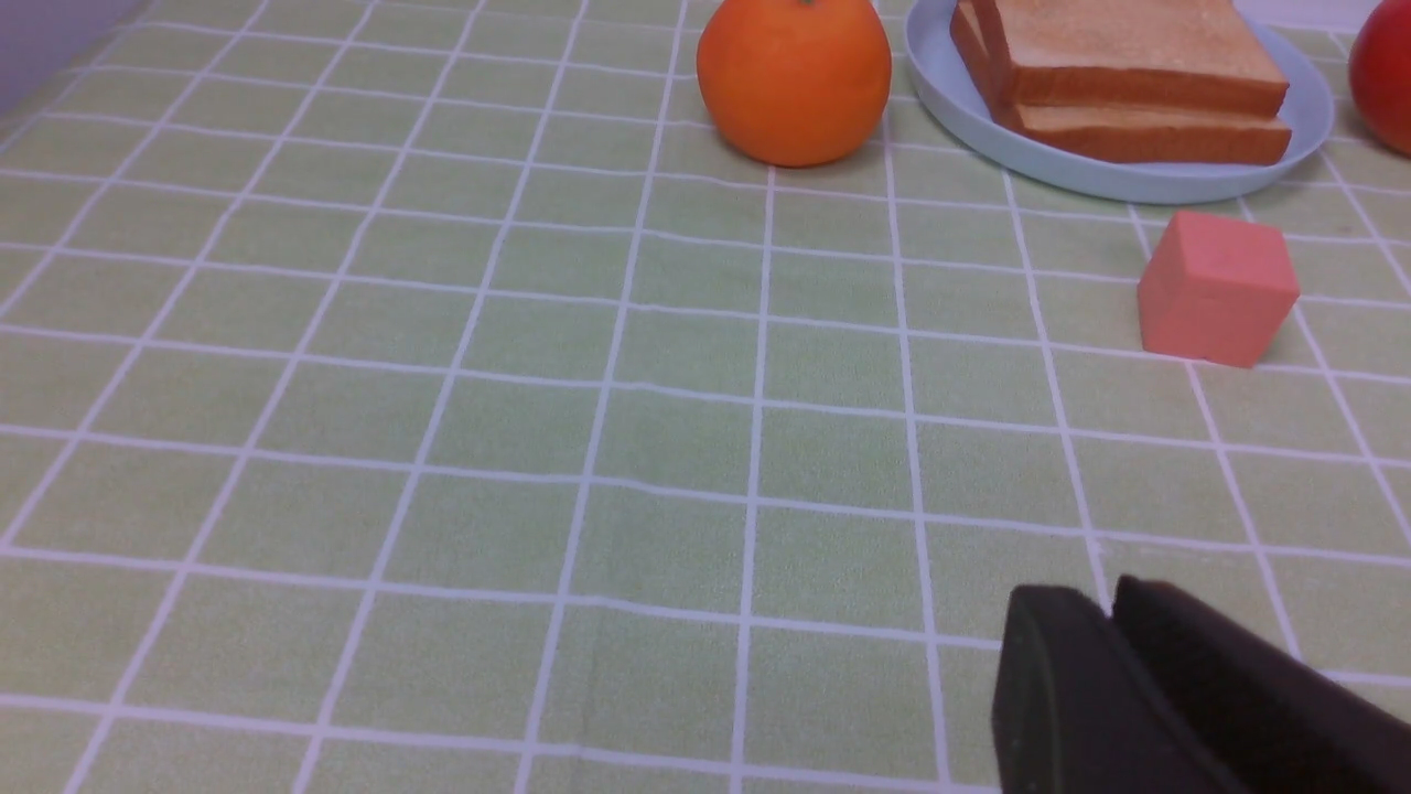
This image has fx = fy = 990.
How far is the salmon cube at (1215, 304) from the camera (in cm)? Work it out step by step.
True size ≈ 4.8 cm
Edge pixels: (1206, 361), (1230, 218)
Size in the image = √((1230 - 1206)² + (361 - 218)²) = 145 px
Distance = focal length · true size / size in the image = 990 · 4.8 / 145 = 32.8 cm
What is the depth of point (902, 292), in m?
0.352
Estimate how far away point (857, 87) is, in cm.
37.1
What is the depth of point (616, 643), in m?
0.248
